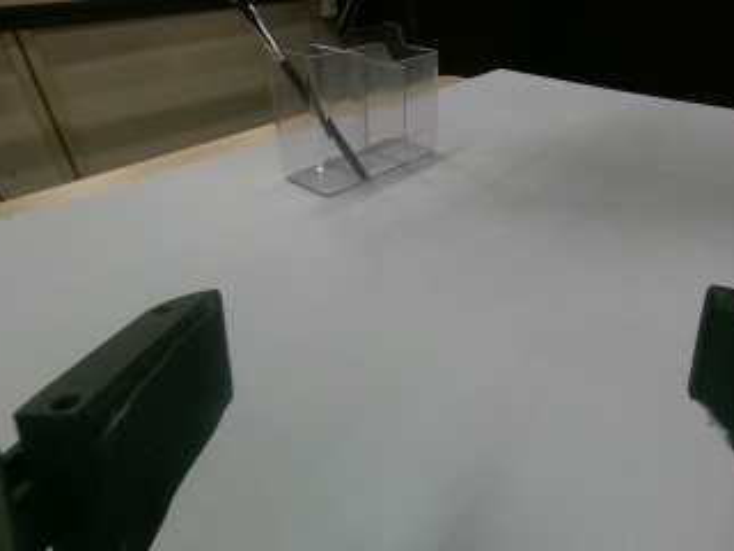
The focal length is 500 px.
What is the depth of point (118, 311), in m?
0.265
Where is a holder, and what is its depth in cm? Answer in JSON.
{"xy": [368, 74], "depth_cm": 35.3}
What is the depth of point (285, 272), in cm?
29.3
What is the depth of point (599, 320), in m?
0.254
